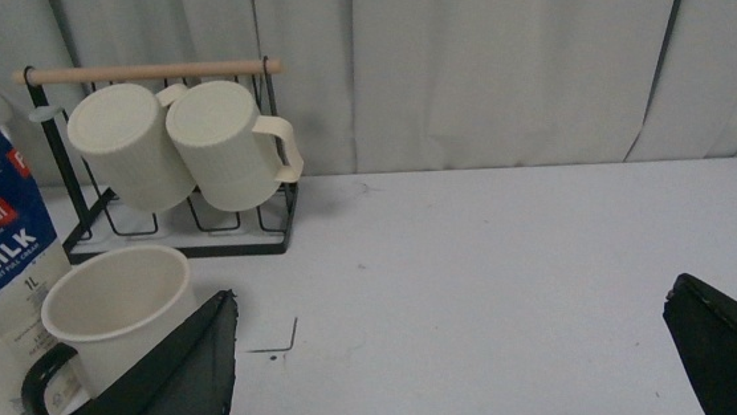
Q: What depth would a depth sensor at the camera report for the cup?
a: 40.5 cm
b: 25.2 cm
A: a
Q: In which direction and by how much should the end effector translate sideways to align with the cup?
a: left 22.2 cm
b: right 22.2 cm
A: a
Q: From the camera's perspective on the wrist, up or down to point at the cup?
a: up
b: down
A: b
